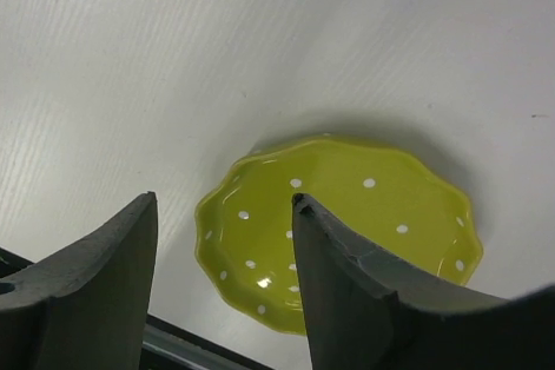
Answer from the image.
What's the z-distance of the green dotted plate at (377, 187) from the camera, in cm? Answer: 29.9 centimeters
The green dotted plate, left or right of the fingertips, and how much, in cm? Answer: Right: 9.9 centimeters
